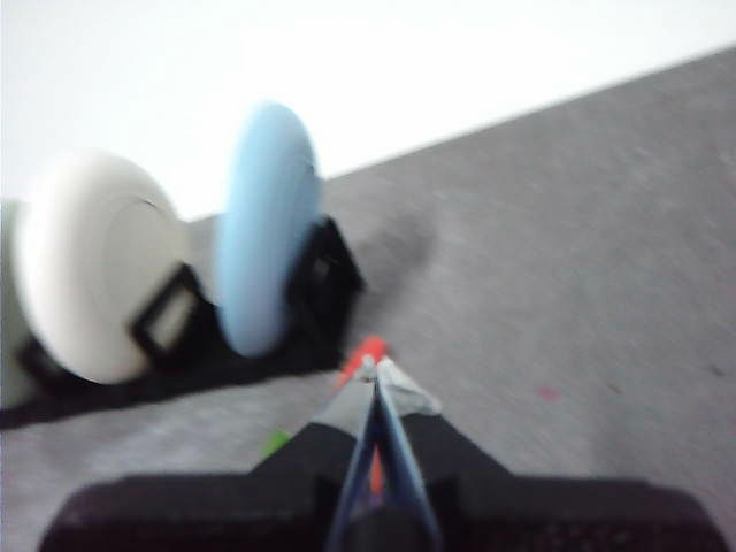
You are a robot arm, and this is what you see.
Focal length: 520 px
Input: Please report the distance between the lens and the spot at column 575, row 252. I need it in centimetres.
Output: 42.9 centimetres.
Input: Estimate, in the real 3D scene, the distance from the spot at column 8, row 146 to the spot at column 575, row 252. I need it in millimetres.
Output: 913 millimetres.
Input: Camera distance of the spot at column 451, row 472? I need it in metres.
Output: 0.080 metres.
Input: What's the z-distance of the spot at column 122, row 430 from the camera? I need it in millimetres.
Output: 454 millimetres.
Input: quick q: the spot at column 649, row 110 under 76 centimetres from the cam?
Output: Yes.
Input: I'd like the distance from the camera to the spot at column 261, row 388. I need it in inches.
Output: 17.1 inches.
